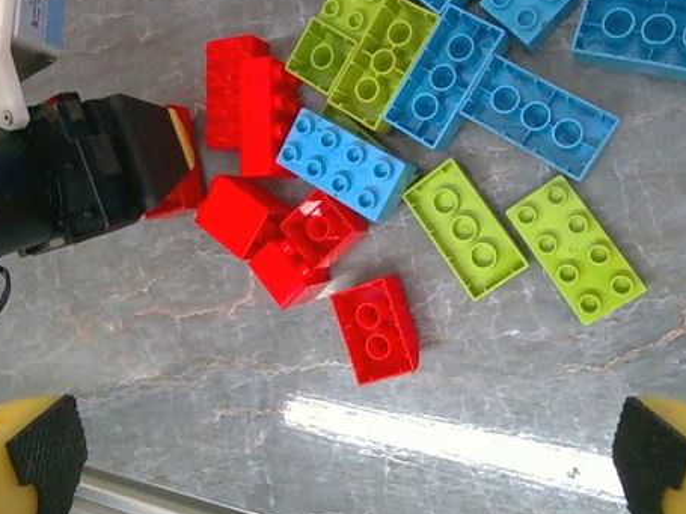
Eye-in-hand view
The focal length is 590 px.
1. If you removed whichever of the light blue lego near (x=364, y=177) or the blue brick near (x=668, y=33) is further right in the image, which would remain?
The light blue lego
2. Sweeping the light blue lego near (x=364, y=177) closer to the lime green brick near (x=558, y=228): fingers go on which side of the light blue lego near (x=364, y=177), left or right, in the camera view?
Left
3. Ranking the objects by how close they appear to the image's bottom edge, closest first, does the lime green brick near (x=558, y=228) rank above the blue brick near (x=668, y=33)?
Yes
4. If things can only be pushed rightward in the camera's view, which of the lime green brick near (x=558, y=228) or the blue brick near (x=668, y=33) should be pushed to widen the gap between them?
The blue brick
